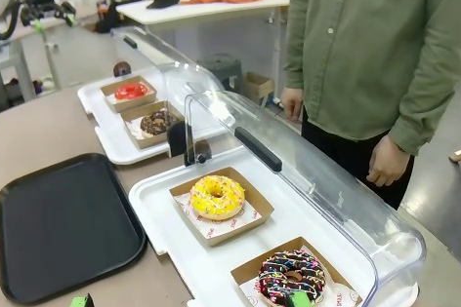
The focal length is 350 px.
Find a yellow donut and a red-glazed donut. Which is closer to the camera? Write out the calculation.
Yellow donut: at (217, 197), depth ≈ 61.7 cm
Red-glazed donut: at (137, 90), depth ≈ 94.2 cm
Depths: 61.7 < 94.2
Answer: yellow donut
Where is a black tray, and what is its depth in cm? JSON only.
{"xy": [69, 229], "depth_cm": 60.7}
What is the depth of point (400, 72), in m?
0.596
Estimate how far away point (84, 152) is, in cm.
79.2
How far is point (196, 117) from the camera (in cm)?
66.2
